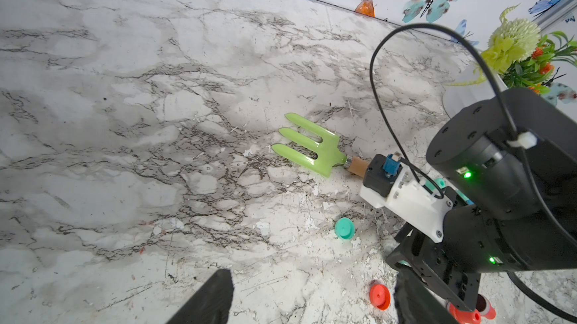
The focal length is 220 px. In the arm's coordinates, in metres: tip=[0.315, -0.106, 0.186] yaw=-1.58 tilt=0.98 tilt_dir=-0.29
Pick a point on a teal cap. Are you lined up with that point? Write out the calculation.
Teal cap: pixel (344, 228)
Spot straight below the gripper: (248, 273)
Gap right in the picture ≈ 0.118 m
Gap up in the picture ≈ 0.048 m
Picture right, in the arm's axes = (cos(yaw), sin(yaw)) = (cos(-1.58), sin(-1.58)) = (-0.009, -1.000)
Picture up, in the arm's axes = (-sin(yaw), cos(yaw)) = (1.000, -0.009)
Move = gap right × picture right + gap up × picture up = 0.118 × (-0.009, -1.000) + 0.048 × (1.000, -0.009) = (0.047, -0.118) m
Target = tip + move = (0.315, -0.106) + (0.047, -0.118) = (0.362, -0.224) m
Length of the move = √(0.047² + (-0.118)²) = 0.127 m
Lined up (within 0.02 m)? 0.127 ≥ 0.02, so no
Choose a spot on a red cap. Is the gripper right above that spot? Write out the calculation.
Red cap: pixel (379, 293)
Spot straight below the gripper: (248, 273)
Gap right in the picture ≈ 0.164 m
Gap up in the picture ≈ -0.023 m
Picture right, in the arm's axes = (cos(yaw), sin(yaw)) = (cos(-1.58), sin(-1.58)) = (-0.009, -1.000)
Picture up, in the arm's axes = (-sin(yaw), cos(yaw)) = (1.000, -0.009)
Move = gap right × picture right + gap up × picture up = 0.164 × (-0.009, -1.000) + (-0.023) × (1.000, -0.009) = (-0.024, -0.164) m
Target = tip + move = (0.315, -0.106) + (-0.024, -0.164) = (0.291, -0.270) m
Length of the move = √((-0.024)² + (-0.164)²) = 0.166 m
Lined up (within 0.02 m)? 0.166 ≥ 0.02, so no
